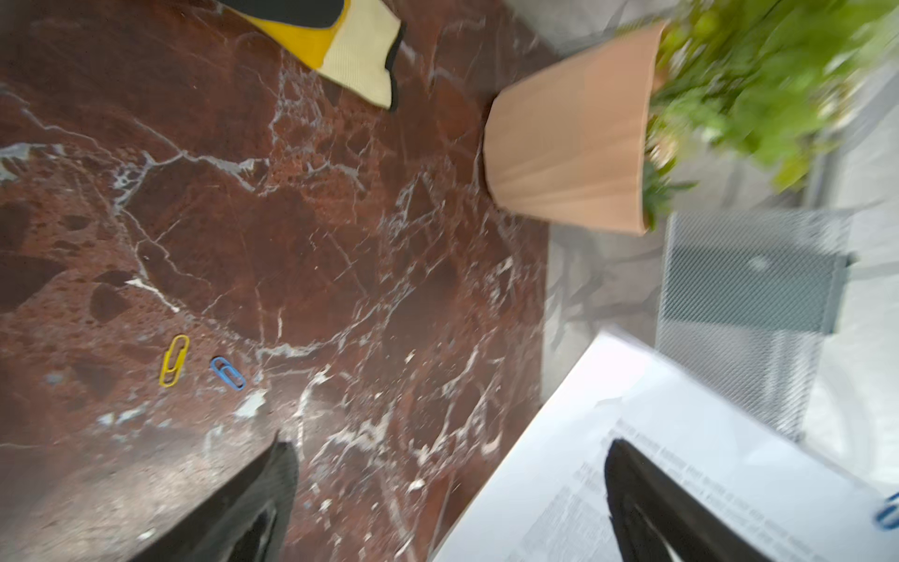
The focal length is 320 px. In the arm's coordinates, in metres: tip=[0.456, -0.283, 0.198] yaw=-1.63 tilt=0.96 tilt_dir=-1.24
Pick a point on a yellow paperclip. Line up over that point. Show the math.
Yellow paperclip: at (166, 369)
Going straight down, the gripper lands at: (225, 337)
Error right in the picture ≈ -0.030 m
Error up in the picture ≈ -0.010 m
Picture right, in the arm's axes = (cos(yaw), sin(yaw)) = (cos(-1.63), sin(-1.63)) = (-0.059, -0.998)
Picture up, in the arm's axes = (-sin(yaw), cos(yaw)) = (0.998, -0.059)
Move = error right × picture right + error up × picture up = -0.030 × (-0.059, -0.998) + (-0.010) × (0.998, -0.059) = (-0.008, 0.031) m
New position = tip + move = (0.456, -0.283) + (-0.008, 0.031) = (0.448, -0.252) m
Length of the move = √((-0.008)² + 0.031²) = 0.032 m
Already lined up (within 0.02 m)? 0.032 ≥ 0.02, so no
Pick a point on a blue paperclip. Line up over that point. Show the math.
Blue paperclip: at (220, 366)
Going straight down, the gripper lands at: (225, 337)
Error right in the picture ≈ -0.004 m
Error up in the picture ≈ -0.017 m
Picture right, in the arm's axes = (cos(yaw), sin(yaw)) = (cos(-1.63), sin(-1.63)) = (-0.059, -0.998)
Picture up, in the arm's axes = (-sin(yaw), cos(yaw)) = (0.998, -0.059)
Move = error right × picture right + error up × picture up = -0.004 × (-0.059, -0.998) + (-0.017) × (0.998, -0.059) = (-0.017, 0.005) m
New position = tip + move = (0.456, -0.283) + (-0.017, 0.005) = (0.439, -0.278) m
Length of the move = √((-0.017)² + 0.005²) = 0.018 m
Already lined up (within 0.02 m)? 0.018 < 0.02, so yes
